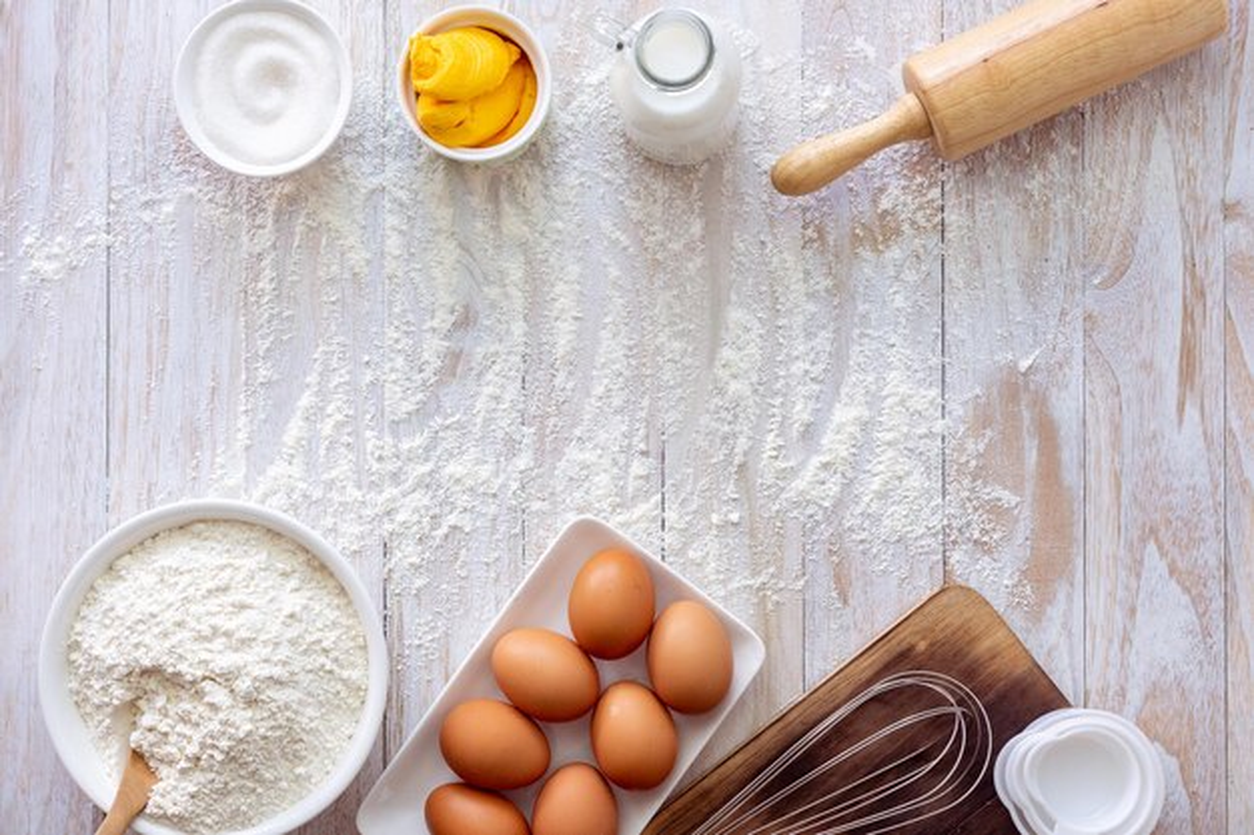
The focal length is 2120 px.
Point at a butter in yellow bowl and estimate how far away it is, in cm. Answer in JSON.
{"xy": [471, 87], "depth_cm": 113.3}
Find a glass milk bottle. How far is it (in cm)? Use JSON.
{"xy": [676, 85], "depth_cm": 111.5}
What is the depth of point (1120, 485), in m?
1.202
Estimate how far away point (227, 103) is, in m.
1.165
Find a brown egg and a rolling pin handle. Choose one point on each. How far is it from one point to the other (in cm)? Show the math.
Brown egg: at (611, 603), depth ≈ 112.4 cm
Rolling pin handle: at (850, 147), depth ≈ 114.3 cm
Gap across the image ≈ 27.6 cm
Depth gap = 114.3 − 112.4 = 1.9 cm
Straight-line distance = √(gap across the image² + depth gap²) = √(27.6² + 1.9²) = 27.7 cm
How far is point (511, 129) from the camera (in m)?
1.165
